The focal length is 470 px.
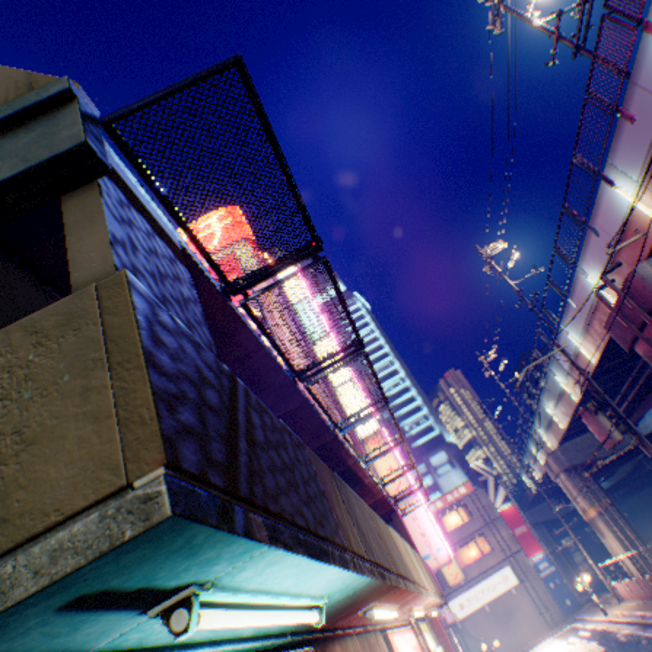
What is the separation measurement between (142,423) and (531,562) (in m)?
47.6

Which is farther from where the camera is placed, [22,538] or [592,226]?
[592,226]

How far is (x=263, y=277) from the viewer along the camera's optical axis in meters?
5.41

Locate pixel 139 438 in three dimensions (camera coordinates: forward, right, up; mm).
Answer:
(1821, -684, -408)

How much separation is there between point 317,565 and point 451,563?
34684mm

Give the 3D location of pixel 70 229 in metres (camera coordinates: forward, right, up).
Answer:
(2.87, -1.51, 0.59)

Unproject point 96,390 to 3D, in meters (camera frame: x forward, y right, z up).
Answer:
(1.99, -0.92, -0.25)

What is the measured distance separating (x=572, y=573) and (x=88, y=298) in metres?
62.6

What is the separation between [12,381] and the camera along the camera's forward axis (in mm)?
2134

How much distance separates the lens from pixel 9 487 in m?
1.86

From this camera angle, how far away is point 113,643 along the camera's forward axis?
246 cm

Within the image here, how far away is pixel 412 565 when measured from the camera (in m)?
9.46

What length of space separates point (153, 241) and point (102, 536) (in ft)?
8.04

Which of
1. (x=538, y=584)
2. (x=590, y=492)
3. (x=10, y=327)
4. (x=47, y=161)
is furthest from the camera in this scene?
(x=538, y=584)

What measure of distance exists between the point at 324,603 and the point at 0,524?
318 centimetres

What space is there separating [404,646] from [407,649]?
24 cm

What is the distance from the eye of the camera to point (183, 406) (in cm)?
214

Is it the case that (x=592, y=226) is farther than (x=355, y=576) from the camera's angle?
Yes

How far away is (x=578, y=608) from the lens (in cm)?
3927

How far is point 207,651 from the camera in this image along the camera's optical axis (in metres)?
3.38

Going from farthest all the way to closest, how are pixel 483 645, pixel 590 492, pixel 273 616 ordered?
pixel 590 492
pixel 483 645
pixel 273 616

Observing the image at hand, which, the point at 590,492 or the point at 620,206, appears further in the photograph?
the point at 590,492

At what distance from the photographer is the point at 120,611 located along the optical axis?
2.15m
